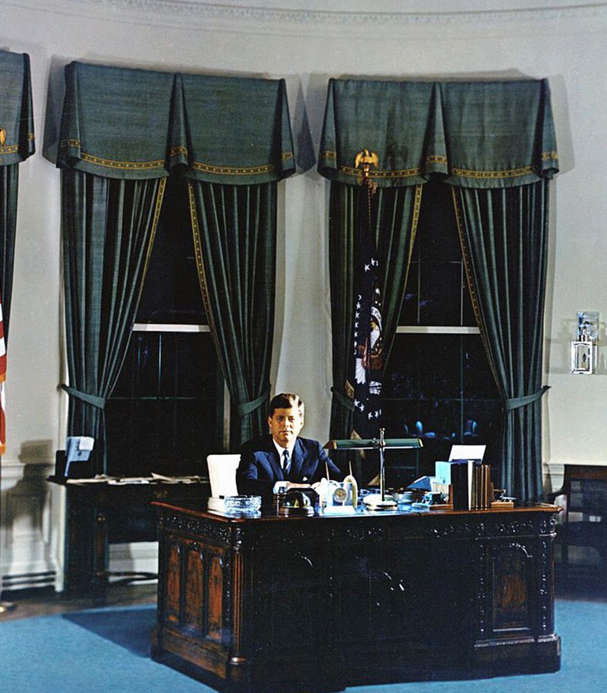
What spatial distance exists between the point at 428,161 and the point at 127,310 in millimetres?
2569

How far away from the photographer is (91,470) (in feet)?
23.1

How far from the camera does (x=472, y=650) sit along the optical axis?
5.10m

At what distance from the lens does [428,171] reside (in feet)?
25.3

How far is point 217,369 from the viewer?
7860mm

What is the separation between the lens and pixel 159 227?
7.68m

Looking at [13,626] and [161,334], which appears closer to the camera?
[13,626]

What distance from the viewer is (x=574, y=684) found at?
4.96m

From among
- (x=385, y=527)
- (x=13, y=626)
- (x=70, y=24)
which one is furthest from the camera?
(x=70, y=24)

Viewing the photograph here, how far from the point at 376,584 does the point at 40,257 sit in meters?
3.68

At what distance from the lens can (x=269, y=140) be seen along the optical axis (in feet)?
25.1

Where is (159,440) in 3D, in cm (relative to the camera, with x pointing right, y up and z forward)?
(-111, -72, 768)

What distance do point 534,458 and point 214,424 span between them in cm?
251

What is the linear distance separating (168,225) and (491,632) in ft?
13.2

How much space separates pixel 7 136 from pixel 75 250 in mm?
922

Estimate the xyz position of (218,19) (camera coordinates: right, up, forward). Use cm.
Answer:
(-65, 248, 758)

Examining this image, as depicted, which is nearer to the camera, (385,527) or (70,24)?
(385,527)

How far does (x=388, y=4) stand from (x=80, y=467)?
426 cm

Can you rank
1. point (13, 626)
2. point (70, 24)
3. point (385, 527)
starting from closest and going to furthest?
point (385, 527)
point (13, 626)
point (70, 24)

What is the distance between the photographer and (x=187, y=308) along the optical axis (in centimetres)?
774

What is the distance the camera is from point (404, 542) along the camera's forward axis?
5.11 m

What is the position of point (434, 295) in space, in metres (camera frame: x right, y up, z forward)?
(1.06, 0.41, 8.03)

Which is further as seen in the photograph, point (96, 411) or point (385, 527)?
point (96, 411)
